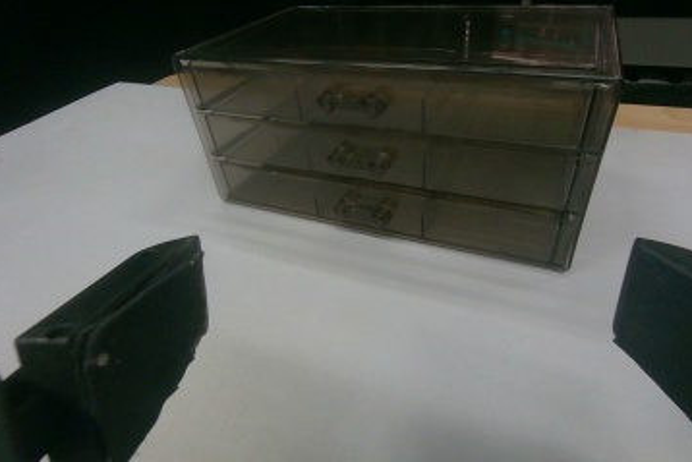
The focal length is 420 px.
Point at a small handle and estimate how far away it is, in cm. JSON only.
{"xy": [350, 157], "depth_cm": 23.5}
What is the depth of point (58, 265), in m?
0.267
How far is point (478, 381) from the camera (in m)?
0.181
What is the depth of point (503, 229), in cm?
22.2
